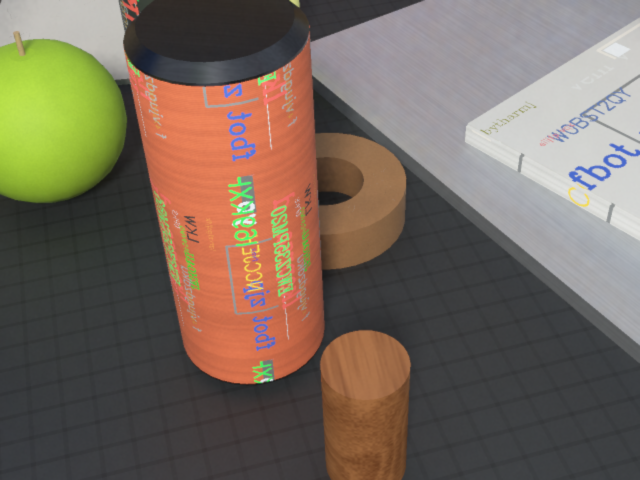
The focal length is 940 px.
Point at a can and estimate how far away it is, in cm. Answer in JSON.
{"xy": [233, 178], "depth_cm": 27.1}
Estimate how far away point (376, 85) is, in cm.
46.4
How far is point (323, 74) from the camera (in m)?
0.47
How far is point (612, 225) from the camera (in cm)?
38.3
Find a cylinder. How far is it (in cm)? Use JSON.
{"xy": [365, 406], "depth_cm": 27.2}
